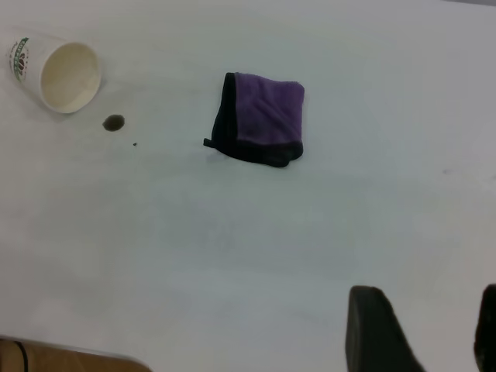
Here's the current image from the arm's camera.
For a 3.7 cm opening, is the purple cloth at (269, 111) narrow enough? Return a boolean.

False

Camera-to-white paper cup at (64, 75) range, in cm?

About 59.5 cm

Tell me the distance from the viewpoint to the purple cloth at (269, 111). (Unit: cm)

About 58.9 cm

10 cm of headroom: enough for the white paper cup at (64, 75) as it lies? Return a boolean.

True

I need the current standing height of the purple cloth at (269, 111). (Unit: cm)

About 2.0 cm

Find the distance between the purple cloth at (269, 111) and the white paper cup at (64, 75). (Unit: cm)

About 26.0 cm

